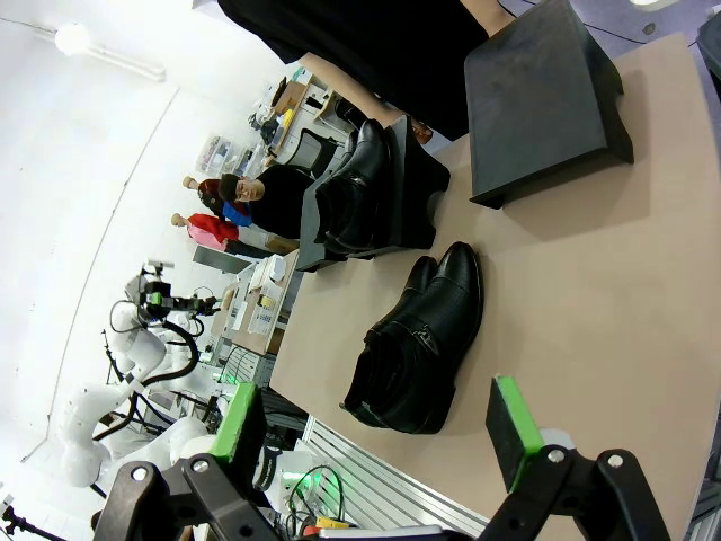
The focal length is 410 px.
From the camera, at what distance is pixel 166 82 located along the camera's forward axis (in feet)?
15.109

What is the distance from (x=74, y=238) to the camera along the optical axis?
3943 mm

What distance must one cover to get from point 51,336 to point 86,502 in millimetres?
1958

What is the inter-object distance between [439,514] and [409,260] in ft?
1.504

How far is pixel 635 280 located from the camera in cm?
33.0

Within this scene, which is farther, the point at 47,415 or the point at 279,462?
the point at 47,415

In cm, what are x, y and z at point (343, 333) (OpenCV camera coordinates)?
(-4.1, 11.9, 88.8)

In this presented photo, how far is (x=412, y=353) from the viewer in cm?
48.9

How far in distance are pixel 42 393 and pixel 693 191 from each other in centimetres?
528.6

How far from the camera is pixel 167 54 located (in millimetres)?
4126

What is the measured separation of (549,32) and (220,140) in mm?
5432

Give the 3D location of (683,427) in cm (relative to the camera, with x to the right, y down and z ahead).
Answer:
(25.7, 11.9, 23.7)

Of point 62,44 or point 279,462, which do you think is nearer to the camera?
point 279,462

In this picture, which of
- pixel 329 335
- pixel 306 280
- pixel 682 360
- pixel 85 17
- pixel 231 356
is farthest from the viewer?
pixel 85 17

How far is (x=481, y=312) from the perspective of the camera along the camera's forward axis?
0.520 metres

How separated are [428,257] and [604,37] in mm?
1785

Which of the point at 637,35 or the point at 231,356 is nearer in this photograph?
the point at 637,35

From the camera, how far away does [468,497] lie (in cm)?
41.3

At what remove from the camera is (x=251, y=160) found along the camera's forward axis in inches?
205.39

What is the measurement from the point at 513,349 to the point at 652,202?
22.9 centimetres

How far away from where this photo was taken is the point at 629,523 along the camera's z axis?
0.065 metres

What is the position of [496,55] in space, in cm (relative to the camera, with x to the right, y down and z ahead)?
(18.8, -31.2, 49.0)

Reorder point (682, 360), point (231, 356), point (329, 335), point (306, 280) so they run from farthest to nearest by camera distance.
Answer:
point (231, 356), point (306, 280), point (329, 335), point (682, 360)
